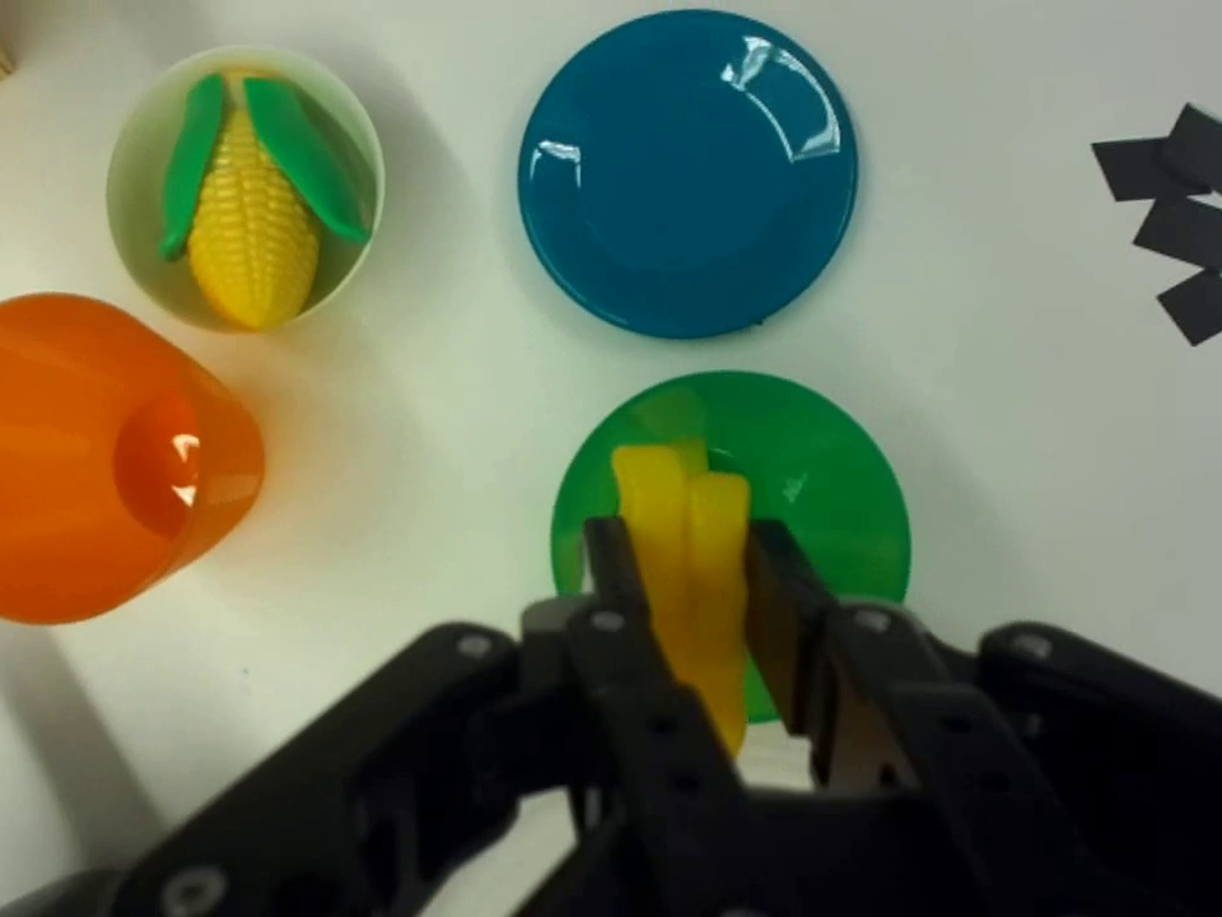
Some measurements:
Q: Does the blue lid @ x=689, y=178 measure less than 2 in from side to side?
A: no
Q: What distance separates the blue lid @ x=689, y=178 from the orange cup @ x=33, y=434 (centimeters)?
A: 20.0 cm
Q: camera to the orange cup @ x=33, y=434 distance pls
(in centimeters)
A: 25.8 cm
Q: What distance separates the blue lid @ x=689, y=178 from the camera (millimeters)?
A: 275 mm
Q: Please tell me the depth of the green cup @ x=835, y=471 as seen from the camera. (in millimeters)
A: 203 mm
